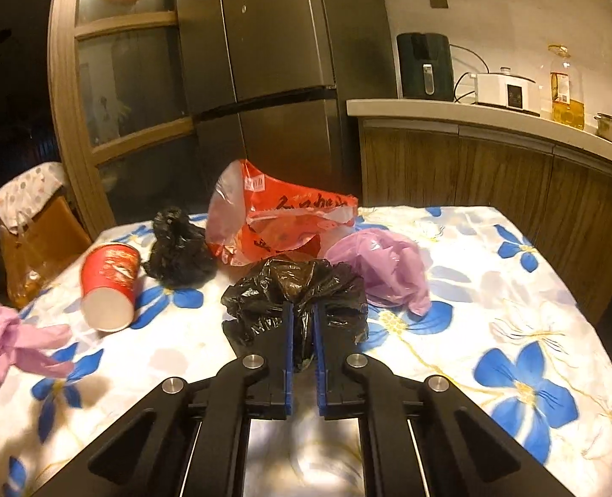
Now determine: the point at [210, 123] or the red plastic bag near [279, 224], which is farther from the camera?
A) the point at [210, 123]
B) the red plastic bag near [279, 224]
A
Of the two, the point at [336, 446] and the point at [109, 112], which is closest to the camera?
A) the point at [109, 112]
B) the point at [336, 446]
B
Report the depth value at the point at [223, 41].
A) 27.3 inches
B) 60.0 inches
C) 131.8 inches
A
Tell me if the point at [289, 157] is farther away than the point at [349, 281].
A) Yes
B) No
A
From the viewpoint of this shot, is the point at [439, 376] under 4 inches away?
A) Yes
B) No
A
